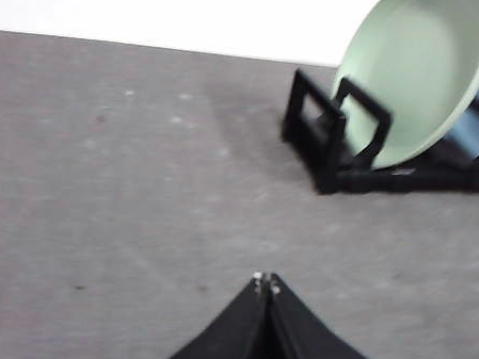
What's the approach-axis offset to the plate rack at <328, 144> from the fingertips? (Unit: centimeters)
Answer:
30.8 centimeters more.
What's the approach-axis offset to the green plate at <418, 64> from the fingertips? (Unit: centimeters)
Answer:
36.9 centimeters more.
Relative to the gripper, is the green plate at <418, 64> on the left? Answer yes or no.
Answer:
no
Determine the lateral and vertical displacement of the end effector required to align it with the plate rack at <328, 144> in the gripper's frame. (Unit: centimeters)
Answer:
Go 5.6 centimeters to the right and 4.0 centimeters down.
